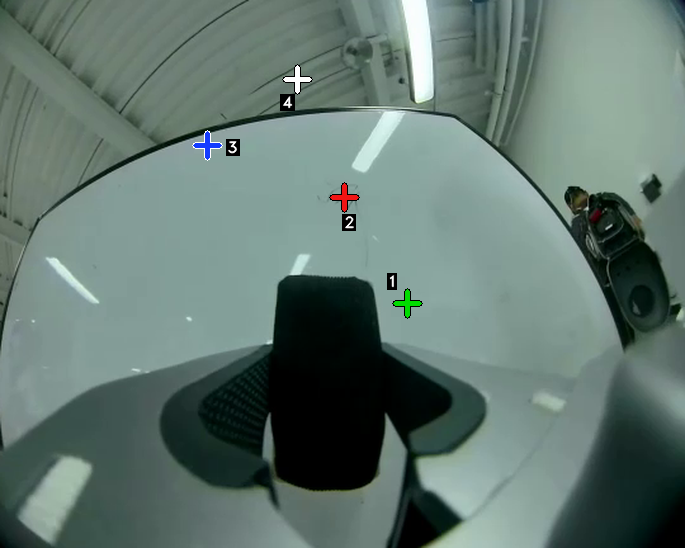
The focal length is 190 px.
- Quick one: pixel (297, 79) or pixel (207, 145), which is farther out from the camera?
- Pixel (297, 79).
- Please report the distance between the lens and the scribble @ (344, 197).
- Approximately 6.4 in.
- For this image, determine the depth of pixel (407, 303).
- Approximately 5.1 in.
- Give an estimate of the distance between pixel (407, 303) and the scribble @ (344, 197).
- Approximately 4.1 in.
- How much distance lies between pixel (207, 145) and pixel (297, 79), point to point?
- Approximately 44.1 in.
